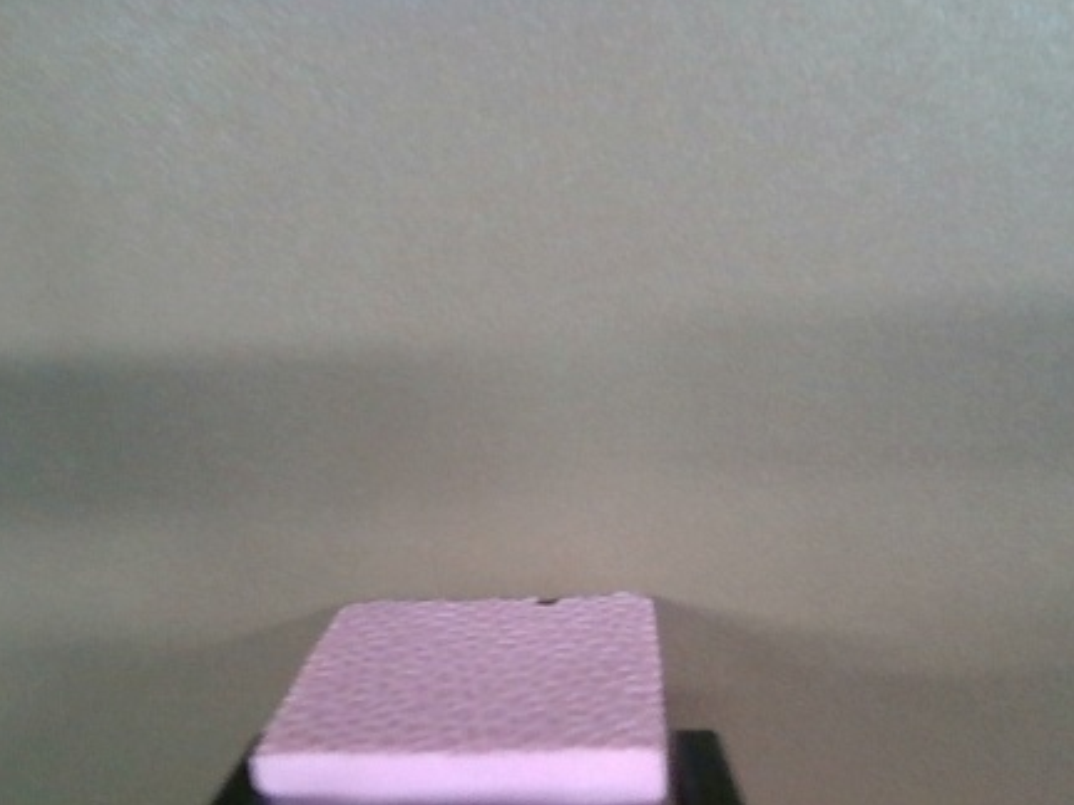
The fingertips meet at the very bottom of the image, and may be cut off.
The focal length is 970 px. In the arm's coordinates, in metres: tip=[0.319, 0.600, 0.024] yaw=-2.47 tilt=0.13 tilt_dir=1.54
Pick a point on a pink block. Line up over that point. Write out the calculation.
Pink block: pixel (458, 773)
Going straight down, the gripper lands at: (489, 766)
Error right in the picture ≈ 0.001 m
Error up in the picture ≈ 0.019 m
Picture right, in the arm's axes = (cos(yaw), sin(yaw)) = (cos(-2.47), sin(-2.47)) = (-0.783, -0.622)
Picture up, in the arm's axes = (-sin(yaw), cos(yaw)) = (0.622, -0.783)
Move = error right × picture right + error up × picture up = 0.001 × (-0.783, -0.622) + 0.019 × (0.622, -0.783) = (0.011, -0.015) m
New position = tip + move = (0.319, 0.600) + (0.011, -0.015) = (0.330, 0.585) m
Distance to move = √(0.011² + (-0.015)²) = 0.019 m
Lined up already (within 0.02 m)? 0.019 < 0.02, so yes
